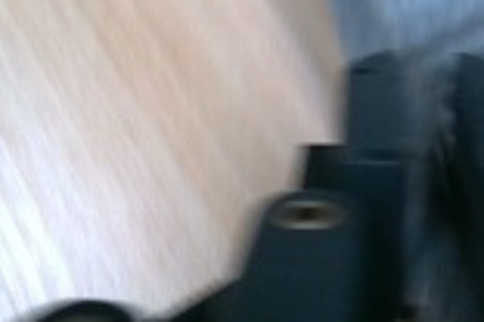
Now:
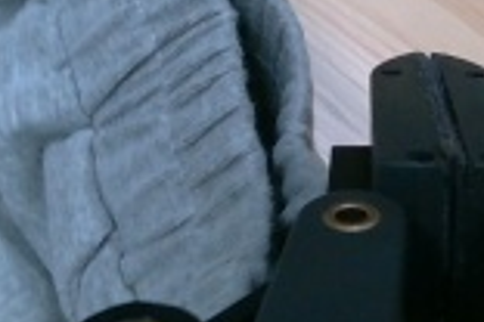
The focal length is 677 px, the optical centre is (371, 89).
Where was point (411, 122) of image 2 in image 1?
on the gripper
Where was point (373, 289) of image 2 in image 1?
on the gripper
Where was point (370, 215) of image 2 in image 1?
on the gripper
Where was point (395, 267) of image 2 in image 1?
on the gripper
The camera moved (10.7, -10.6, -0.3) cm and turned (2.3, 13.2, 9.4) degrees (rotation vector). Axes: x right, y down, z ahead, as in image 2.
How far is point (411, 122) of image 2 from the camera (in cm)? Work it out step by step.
Match in image 1: it moves with the camera, so can't triangulate
Depth by eye ≈ 9.6 cm
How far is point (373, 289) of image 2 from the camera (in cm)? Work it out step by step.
Match in image 1: it moves with the camera, so can't triangulate
Depth by eye ≈ 6.3 cm
